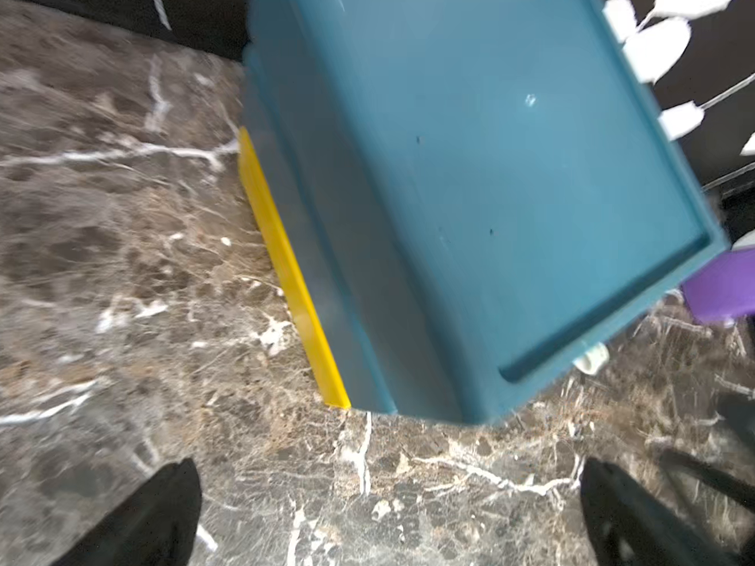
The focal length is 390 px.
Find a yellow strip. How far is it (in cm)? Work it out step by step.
Location: (252, 188)
Edges: (240, 146), (338, 406)
Size in pixels = sqrt((338 - 240)**2 + (406 - 146)**2) = 278 px
Real size ~ 19.5 cm
Depth = focal length * real size / size in pixels = 390 * 19.5 / 278 = 27.4 cm
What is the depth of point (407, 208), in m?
0.139
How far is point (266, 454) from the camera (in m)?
0.295
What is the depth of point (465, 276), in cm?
13.8
